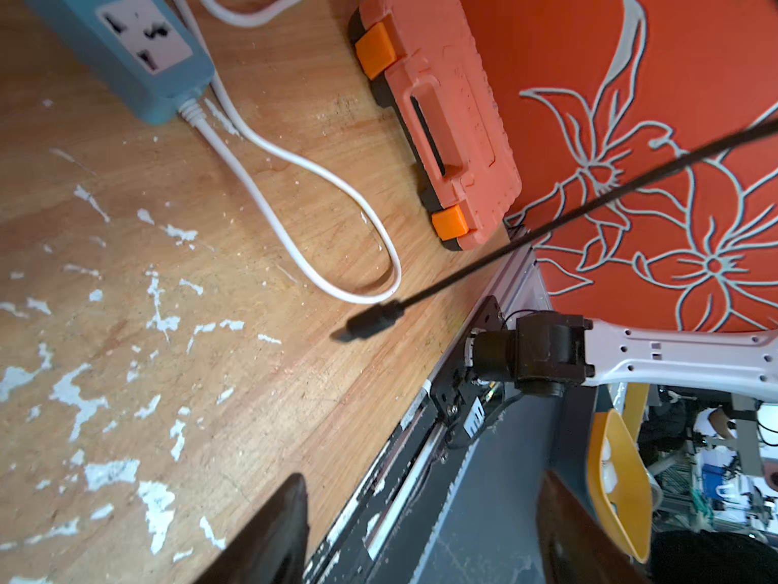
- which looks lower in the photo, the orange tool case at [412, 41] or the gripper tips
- the gripper tips
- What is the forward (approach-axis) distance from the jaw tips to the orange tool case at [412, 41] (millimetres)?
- 369 mm
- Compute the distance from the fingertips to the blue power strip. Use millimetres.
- 263 mm
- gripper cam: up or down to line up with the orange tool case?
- up
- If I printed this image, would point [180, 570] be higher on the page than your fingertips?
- no
